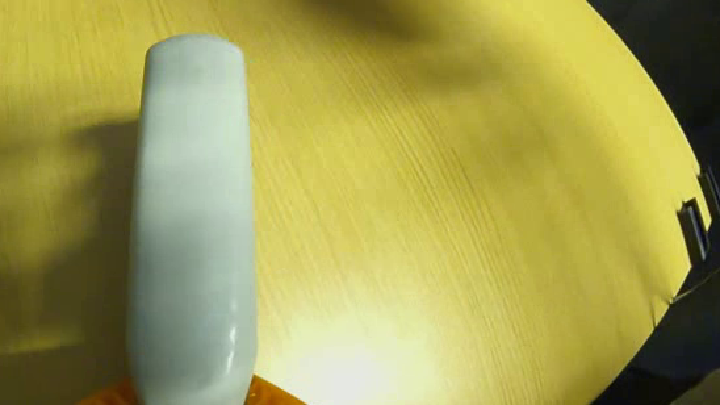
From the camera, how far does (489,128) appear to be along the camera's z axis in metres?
0.30

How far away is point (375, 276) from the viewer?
21.7cm

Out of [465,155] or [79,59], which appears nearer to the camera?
[79,59]

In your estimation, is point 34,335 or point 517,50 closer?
point 34,335

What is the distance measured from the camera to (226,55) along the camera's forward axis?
0.13 meters

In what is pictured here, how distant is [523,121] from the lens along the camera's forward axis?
0.32 m

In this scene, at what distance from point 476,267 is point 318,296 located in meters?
0.10

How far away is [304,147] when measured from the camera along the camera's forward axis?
0.748 feet

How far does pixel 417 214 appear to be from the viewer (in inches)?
9.55

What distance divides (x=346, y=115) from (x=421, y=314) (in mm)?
136

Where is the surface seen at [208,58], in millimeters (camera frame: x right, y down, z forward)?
(-47, -54, 125)

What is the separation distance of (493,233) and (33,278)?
0.26m

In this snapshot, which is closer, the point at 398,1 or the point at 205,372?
the point at 205,372

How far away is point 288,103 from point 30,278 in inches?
6.93

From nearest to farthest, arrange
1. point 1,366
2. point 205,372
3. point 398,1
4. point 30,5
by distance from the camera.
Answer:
1. point 205,372
2. point 1,366
3. point 30,5
4. point 398,1

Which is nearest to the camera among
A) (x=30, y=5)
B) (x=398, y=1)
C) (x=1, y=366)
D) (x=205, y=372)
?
(x=205, y=372)

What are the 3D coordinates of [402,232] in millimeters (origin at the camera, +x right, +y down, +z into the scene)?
(24, 18, 234)

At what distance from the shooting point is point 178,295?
0.10 m

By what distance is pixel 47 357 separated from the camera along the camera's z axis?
13.4 centimetres

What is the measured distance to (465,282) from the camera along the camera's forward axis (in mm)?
241

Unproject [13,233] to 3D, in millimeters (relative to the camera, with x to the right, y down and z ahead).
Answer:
(-156, 19, 145)

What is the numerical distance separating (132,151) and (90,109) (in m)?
0.04

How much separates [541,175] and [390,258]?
0.16 m
